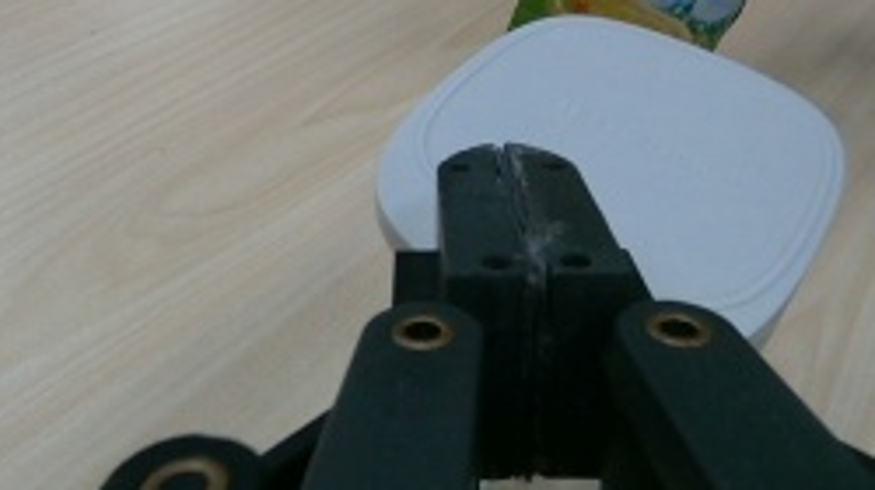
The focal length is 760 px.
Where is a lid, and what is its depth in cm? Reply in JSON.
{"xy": [701, 148], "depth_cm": 15.5}
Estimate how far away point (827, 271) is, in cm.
27.8
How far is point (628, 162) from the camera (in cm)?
15.0
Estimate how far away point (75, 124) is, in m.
0.309
